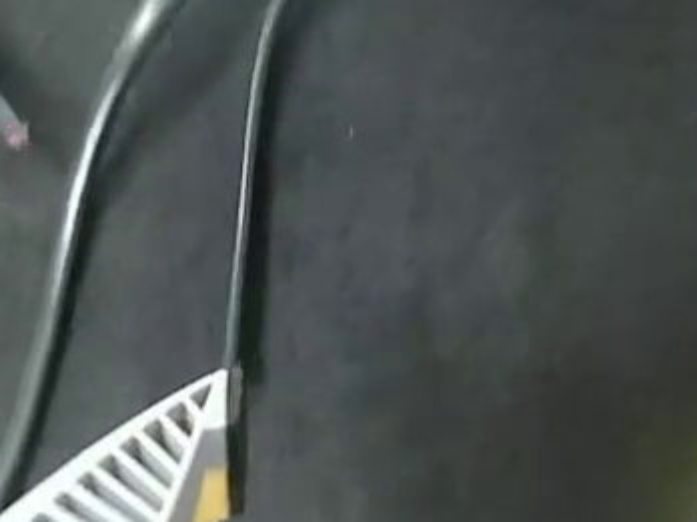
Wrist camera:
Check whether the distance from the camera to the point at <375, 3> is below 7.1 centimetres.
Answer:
no
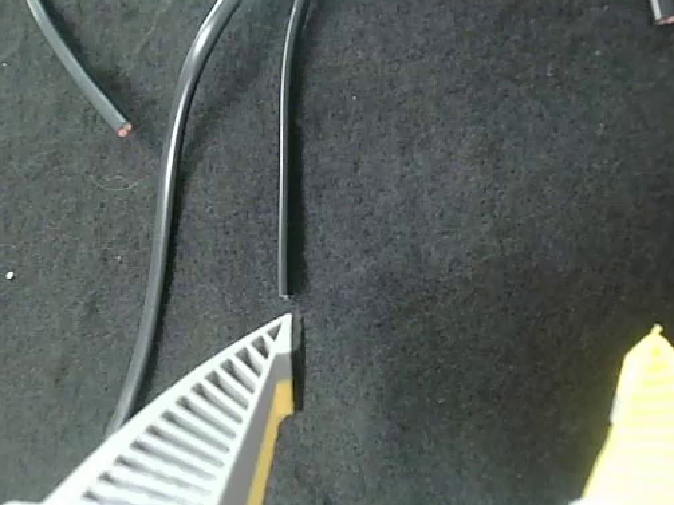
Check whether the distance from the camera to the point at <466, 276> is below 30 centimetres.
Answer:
yes
